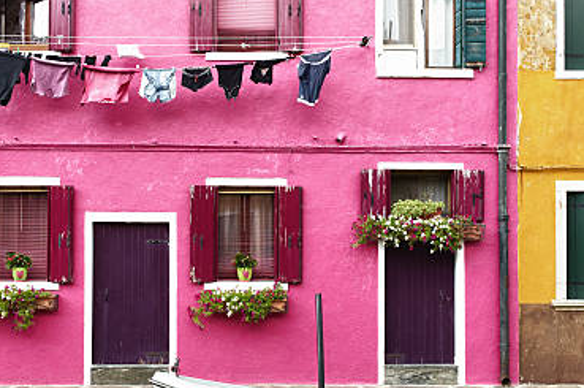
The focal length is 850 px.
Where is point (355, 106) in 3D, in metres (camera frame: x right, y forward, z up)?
(0.83, 11.31, 1.15)

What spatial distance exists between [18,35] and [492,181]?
6561 mm

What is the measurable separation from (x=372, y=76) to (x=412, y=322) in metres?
3.28

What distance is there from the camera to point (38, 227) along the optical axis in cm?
1100

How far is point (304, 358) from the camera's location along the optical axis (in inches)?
440

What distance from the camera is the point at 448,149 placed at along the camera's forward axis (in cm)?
1138

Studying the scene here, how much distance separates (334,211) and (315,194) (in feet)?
1.11

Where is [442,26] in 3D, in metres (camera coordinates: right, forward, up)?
(2.01, 11.58, 2.25)

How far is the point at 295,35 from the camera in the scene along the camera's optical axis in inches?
439

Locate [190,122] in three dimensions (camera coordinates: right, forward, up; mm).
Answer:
(-1326, 11113, 932)

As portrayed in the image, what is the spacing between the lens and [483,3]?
11.3 metres

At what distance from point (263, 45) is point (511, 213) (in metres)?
3.96

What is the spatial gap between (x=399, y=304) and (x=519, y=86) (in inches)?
130

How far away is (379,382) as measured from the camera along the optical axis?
11.3 m

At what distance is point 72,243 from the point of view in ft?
35.6

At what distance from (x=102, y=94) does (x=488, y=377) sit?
6207mm

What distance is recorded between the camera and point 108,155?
11.0m

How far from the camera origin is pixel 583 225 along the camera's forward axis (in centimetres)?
1160
